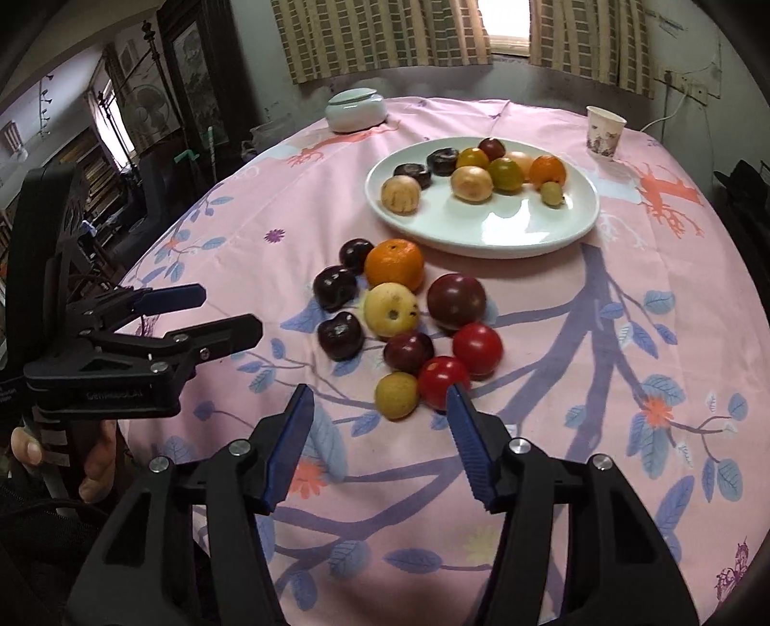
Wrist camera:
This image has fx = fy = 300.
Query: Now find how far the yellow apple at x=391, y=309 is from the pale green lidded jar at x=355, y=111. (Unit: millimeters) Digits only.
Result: 539
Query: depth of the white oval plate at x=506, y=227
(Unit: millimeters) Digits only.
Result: 259
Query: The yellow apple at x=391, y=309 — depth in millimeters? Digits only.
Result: 190
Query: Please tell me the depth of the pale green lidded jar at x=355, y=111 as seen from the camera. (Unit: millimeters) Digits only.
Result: 516
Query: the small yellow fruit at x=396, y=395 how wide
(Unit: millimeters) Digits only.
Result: 25
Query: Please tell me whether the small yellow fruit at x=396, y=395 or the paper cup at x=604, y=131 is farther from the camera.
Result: paper cup
